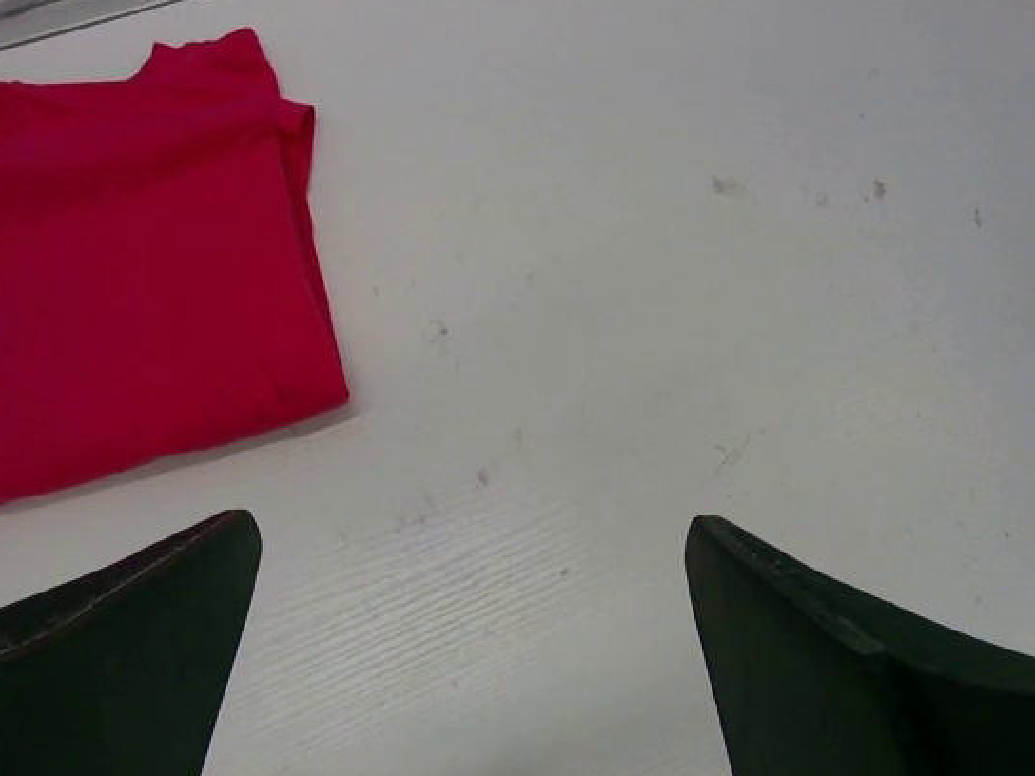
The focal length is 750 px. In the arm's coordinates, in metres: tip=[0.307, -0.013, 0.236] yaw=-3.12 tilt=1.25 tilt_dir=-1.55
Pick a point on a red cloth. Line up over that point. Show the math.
Red cloth: pixel (115, 309)
Where the gripper would land: (473, 647)
Error right in the image ≈ -0.186 m
Error up in the image ≈ 0.159 m
Image right, in the arm's axes = (cos(yaw), sin(yaw)) = (cos(-3.12), sin(-3.12)) = (-1.000, -0.022)
Image up, in the arm's axes = (-sin(yaw), cos(yaw)) = (0.022, -1.000)
Move = error right * image right + error up * image up = -0.186 * (-1.000, -0.022) + 0.159 * (0.022, -1.000) = (0.189, -0.155) m
Goal = tip + move = (0.307, -0.013) + (0.189, -0.155) = (0.496, -0.168) m
Distance to move = sqrt(0.189^2 + (-0.155)^2) = 0.244 m
Already lined up (within 0.02 m)? 0.244 >= 0.02, so no
